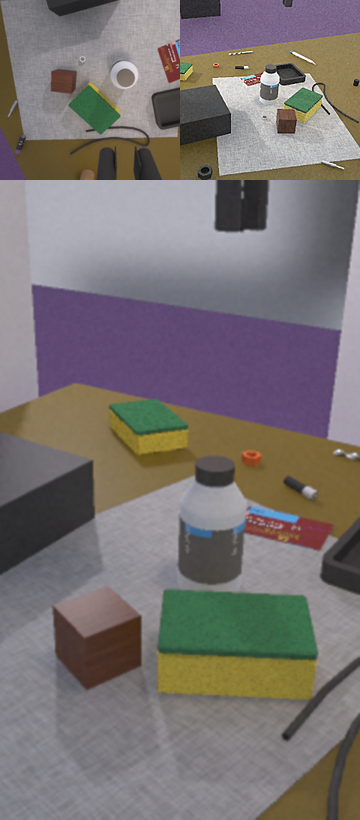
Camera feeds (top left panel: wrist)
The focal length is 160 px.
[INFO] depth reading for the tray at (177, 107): 14.0 inches.
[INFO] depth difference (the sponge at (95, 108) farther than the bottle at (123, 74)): 3.6 inches.
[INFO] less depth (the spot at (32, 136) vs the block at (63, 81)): The block at (63, 81).
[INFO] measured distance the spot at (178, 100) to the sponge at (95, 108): 7.9 inches.
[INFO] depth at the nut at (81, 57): 14.0 inches.
